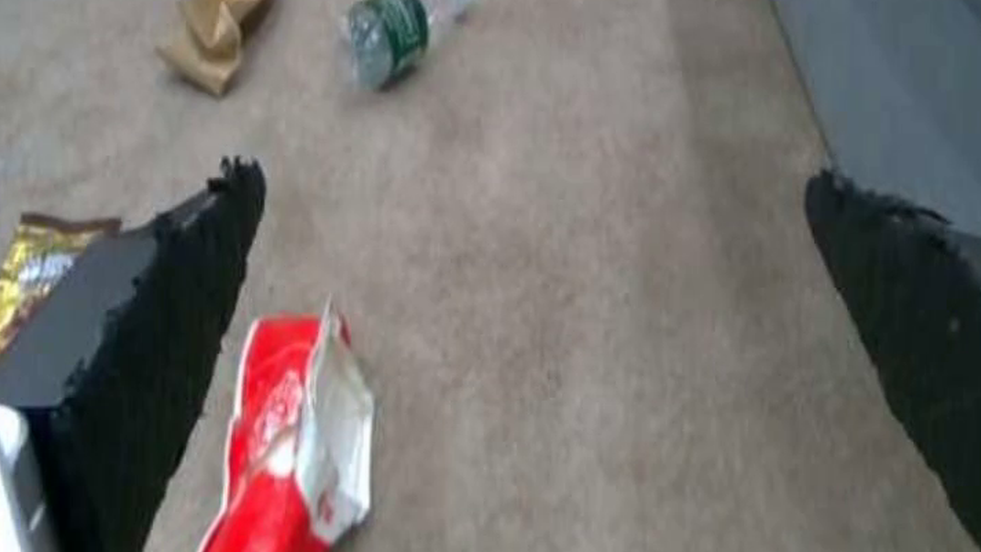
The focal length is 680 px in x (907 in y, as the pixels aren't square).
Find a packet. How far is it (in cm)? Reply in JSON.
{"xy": [284, 464], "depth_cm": 36.3}
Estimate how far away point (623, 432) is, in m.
0.418
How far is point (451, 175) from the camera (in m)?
0.582
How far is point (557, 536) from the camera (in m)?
0.379
